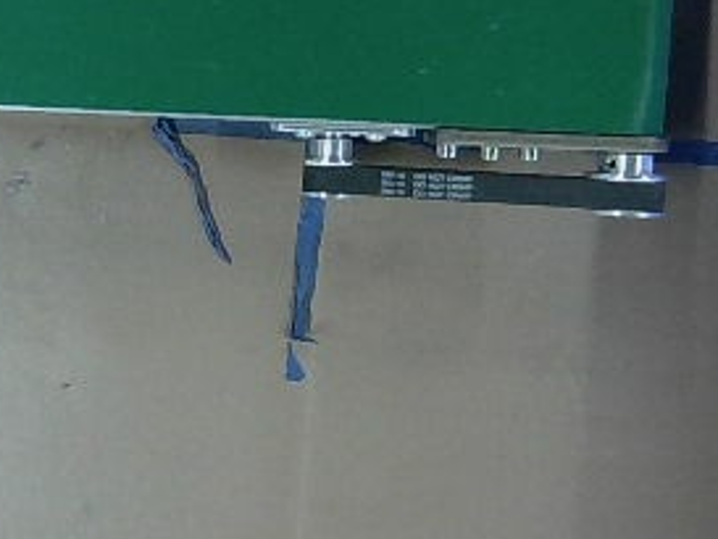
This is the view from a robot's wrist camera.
Say whether pixel (714,232) sits closer to the lens than pixel (361,61) does. no
Which one's further back, pixel (398,490) or pixel (611,161)? pixel (398,490)
Would pixel (203,72) be farther from the viewpoint than pixel (169,456)? no
Estimate how far from the lens pixel (364,174) is. Write numbers in words. seventeen inches
Pixel (364,174) to pixel (169,456), how far? Write numbers in words. six inches
